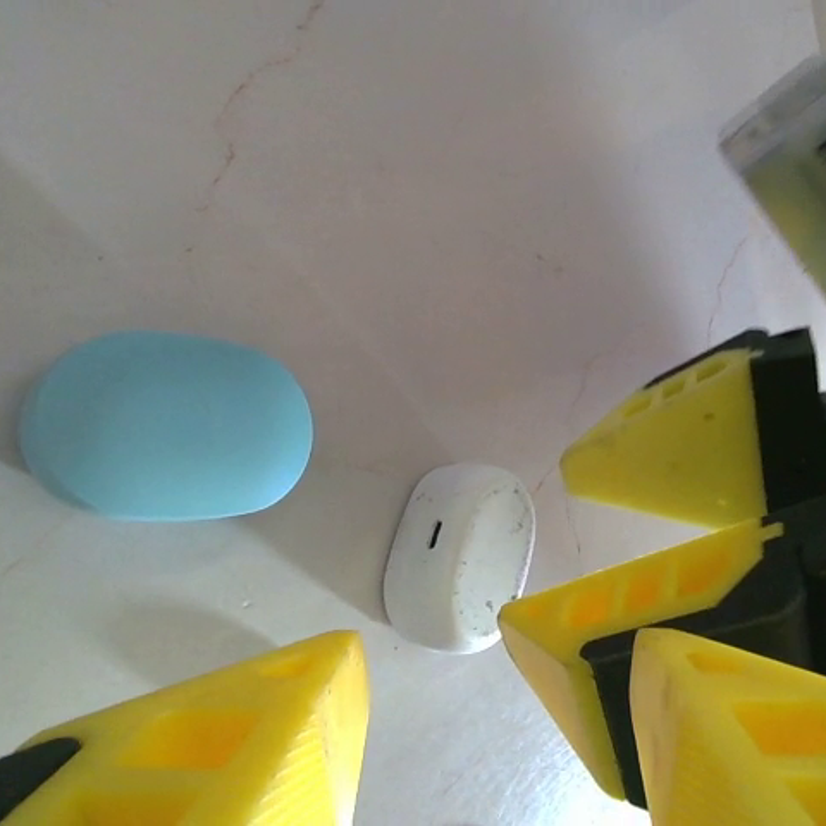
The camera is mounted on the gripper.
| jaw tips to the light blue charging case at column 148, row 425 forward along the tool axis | 5.4 cm |
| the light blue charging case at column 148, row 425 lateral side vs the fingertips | Left |
